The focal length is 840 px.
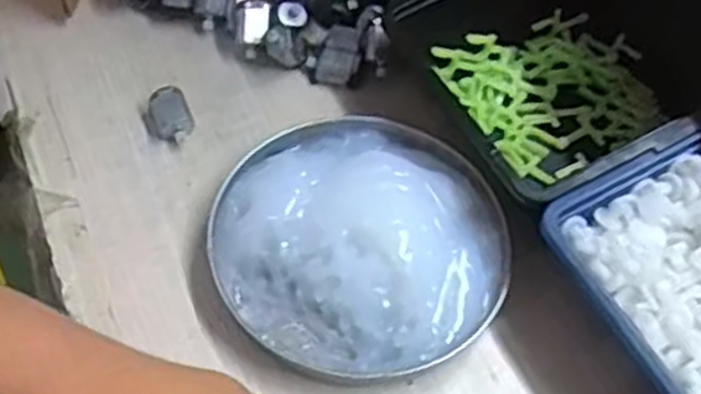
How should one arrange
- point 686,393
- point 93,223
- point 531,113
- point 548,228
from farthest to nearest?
point 531,113
point 93,223
point 548,228
point 686,393

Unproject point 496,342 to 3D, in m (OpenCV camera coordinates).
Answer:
(0.071, 0.071, 0.411)

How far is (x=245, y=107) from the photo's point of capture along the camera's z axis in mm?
479

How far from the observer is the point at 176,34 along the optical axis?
1.649ft

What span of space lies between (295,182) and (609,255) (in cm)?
15.5

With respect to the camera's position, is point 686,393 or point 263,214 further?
point 263,214

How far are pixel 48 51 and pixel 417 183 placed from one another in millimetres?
237

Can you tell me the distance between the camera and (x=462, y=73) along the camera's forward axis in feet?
1.624

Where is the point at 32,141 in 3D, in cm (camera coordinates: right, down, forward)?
(-17.3, -3.0, 45.3)

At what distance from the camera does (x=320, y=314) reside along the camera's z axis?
1.322 ft

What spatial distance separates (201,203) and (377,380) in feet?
0.419

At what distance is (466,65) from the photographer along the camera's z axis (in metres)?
0.494

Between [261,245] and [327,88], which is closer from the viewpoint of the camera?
[261,245]

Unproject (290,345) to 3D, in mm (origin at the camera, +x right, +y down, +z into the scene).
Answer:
(-29, 71, 401)

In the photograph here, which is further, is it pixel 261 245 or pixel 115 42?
pixel 115 42

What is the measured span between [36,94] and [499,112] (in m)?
0.264

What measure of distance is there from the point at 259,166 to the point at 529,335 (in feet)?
0.524

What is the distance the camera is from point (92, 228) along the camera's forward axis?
42.7cm

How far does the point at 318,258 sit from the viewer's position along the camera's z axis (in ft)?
1.331

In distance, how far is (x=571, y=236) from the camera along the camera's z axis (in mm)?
383

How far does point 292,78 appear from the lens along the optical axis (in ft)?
1.621

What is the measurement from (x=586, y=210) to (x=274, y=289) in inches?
6.01

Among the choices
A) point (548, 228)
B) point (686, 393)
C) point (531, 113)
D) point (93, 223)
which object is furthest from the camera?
point (531, 113)
